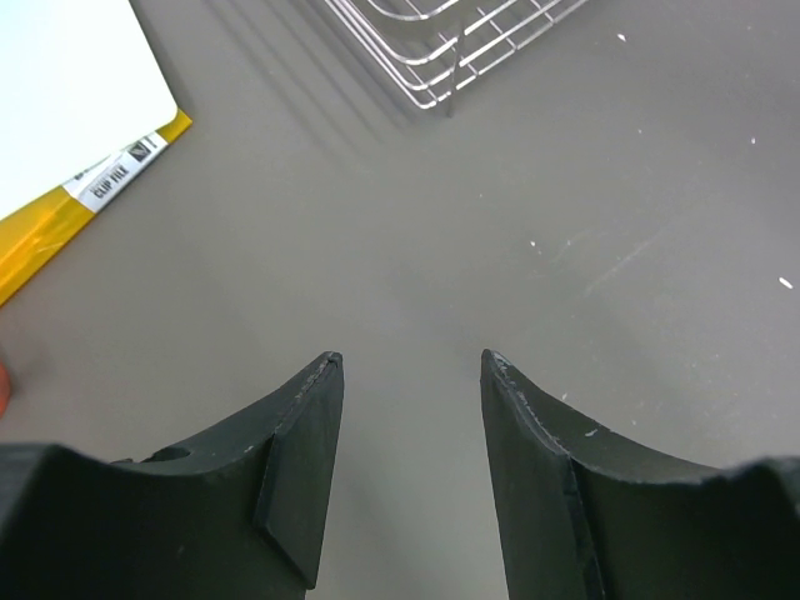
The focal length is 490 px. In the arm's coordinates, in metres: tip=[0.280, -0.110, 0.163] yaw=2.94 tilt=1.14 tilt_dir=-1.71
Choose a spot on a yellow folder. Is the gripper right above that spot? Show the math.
Yellow folder: at (40, 228)
Going straight down, the gripper lands at: (446, 396)
Offset right in the picture ≈ -0.268 m
Offset up in the picture ≈ 0.111 m
Picture right, in the arm's axes = (cos(yaw), sin(yaw)) = (cos(2.94), sin(2.94)) = (-0.980, 0.200)
Picture up, in the arm's axes = (-sin(yaw), cos(yaw)) = (-0.200, -0.980)
Move = offset right × picture right + offset up × picture up = -0.268 × (-0.980, 0.200) + 0.111 × (-0.200, -0.980) = (0.240, -0.162) m
New position = tip + move = (0.280, -0.110) + (0.240, -0.162) = (0.520, -0.272) m
Length of the move = √(0.240² + (-0.162)²) = 0.290 m
Lined up (within 0.02 m)? 0.290 ≥ 0.02, so no
